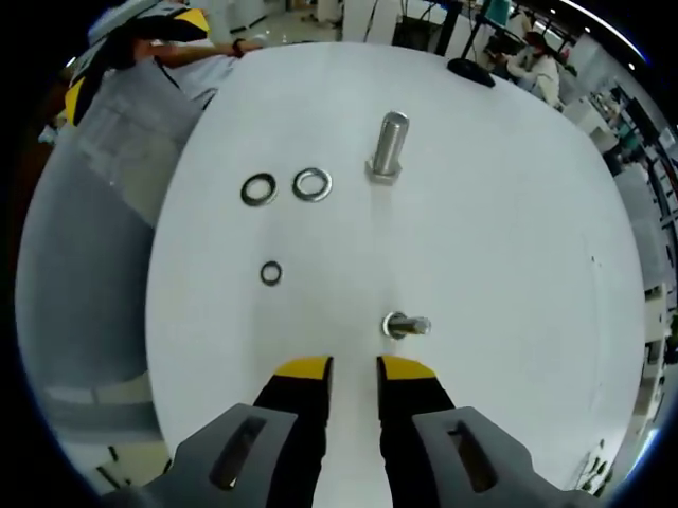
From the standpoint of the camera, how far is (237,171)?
190 millimetres

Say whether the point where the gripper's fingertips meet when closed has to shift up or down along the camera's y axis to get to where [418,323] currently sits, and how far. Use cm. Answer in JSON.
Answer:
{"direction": "up", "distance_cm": 2.9}

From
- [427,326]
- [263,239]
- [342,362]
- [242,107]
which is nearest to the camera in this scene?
[427,326]

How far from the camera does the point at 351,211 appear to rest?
0.597ft

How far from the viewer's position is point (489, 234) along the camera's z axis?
0.18 meters

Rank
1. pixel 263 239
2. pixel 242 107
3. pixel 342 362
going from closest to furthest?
1. pixel 342 362
2. pixel 263 239
3. pixel 242 107

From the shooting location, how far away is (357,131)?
210mm

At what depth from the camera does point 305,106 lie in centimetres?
22.1

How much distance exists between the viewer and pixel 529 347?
0.506 ft

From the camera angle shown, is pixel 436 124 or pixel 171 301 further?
pixel 436 124

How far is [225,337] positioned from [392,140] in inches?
7.69

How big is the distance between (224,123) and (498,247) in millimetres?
339

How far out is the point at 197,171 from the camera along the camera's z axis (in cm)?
18.9

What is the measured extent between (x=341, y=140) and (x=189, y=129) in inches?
8.83

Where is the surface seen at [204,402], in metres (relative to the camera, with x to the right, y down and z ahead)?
(-0.118, 0.120, 0.130)

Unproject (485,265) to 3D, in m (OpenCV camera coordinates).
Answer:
(0.125, 0.006, 0.175)

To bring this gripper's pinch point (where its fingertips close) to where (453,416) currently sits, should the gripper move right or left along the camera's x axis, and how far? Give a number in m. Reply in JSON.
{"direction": "right", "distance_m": 0.031}

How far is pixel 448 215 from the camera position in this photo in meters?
0.19

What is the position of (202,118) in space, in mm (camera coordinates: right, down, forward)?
(-200, -195, 217)

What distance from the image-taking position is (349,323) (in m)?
0.16

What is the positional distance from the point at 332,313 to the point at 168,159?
0.28 metres

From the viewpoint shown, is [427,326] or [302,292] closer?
[427,326]

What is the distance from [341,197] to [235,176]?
0.350 ft

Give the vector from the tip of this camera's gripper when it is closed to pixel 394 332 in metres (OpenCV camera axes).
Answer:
(0.029, -0.010, 0.024)

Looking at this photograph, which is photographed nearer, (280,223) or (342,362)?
(342,362)

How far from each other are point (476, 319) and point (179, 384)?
262 millimetres

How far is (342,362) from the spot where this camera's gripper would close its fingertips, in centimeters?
2.7
